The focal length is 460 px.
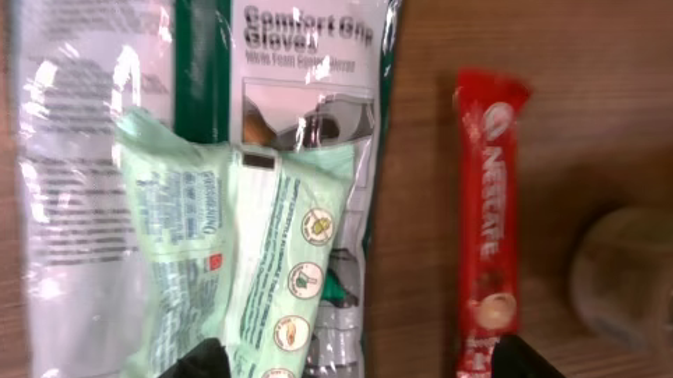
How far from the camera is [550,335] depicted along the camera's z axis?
215 mm

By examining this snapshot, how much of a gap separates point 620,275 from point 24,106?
24.0 centimetres

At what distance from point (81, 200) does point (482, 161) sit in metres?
0.157

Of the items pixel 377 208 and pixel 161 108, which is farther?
pixel 377 208

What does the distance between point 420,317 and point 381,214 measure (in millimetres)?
52

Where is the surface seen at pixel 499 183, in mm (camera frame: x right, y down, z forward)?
(70, -2, 191)

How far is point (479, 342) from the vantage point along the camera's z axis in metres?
0.197

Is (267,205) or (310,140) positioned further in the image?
(310,140)

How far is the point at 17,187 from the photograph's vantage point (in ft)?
0.569

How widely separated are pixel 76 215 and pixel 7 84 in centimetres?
5.4

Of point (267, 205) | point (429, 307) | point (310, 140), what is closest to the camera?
point (267, 205)

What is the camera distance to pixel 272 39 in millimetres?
176

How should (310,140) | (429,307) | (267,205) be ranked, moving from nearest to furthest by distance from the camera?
(267,205) < (310,140) < (429,307)

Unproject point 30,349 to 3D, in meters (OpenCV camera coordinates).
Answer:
(-0.118, 0.062, 0.179)

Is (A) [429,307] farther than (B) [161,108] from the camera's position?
Yes

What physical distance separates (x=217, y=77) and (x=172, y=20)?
25 millimetres

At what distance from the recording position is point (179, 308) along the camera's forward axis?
159mm

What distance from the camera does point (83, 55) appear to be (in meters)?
0.164

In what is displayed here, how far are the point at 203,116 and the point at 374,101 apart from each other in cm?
6.9

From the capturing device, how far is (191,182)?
5.96 inches

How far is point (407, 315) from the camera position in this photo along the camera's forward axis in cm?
20.2

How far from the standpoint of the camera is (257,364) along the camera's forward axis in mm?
162

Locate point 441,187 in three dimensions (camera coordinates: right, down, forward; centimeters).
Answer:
(4.7, -0.1, 20.0)
